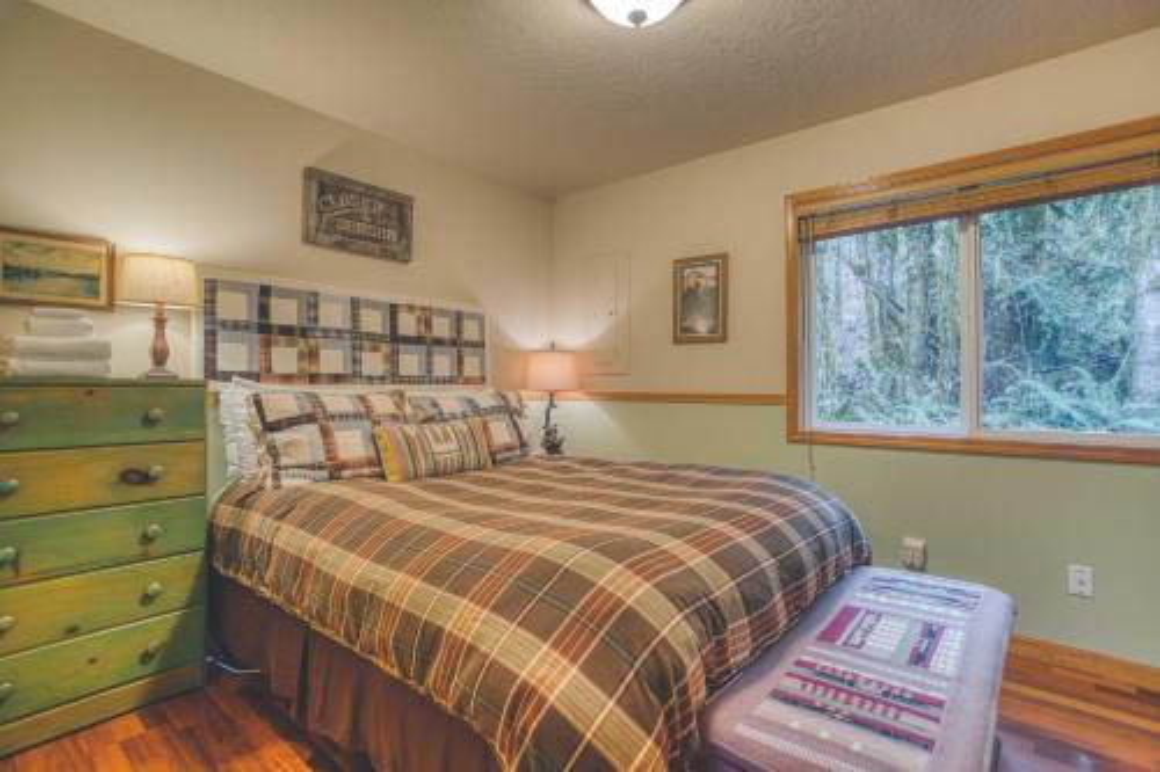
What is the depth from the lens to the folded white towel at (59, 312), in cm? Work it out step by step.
Edge pixels: (30, 312), (87, 314)
Physical span across the line of sight ~ 17.5 cm
Apparent span = sqrt((87 - 30)**2 + (314 - 312)**2) = 57 px
Focal length ~ 590 px
Distance = focal length * physical span / apparent span = 590 * 17.5 / 57 = 181.1 cm
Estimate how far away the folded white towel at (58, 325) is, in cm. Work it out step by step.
Edge pixels: (24, 326), (93, 327)
Physical span across the line of sight ~ 21.1 cm
Apparent span = sqrt((93 - 24)**2 + (327 - 326)**2) = 69 px
Distance = focal length * physical span / apparent span = 590 * 21.1 / 69 = 180.4 cm
